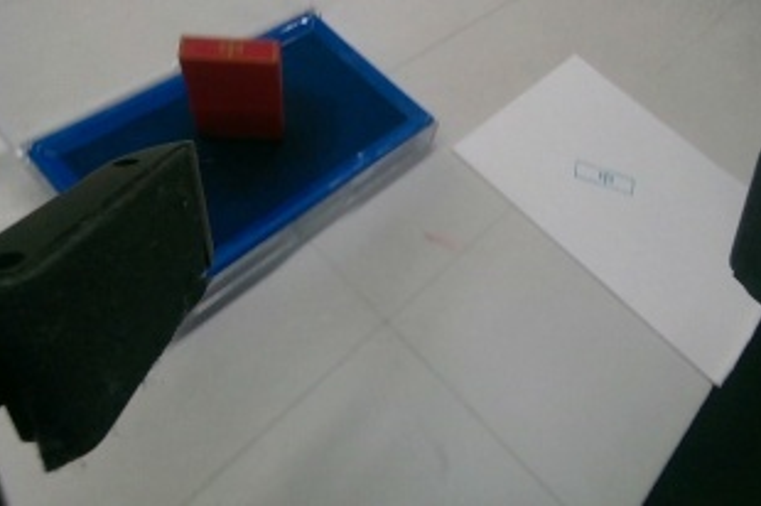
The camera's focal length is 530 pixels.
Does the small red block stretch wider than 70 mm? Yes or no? no
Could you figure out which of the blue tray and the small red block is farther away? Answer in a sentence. From the camera's viewpoint, the farther of the blue tray and the small red block is the blue tray.
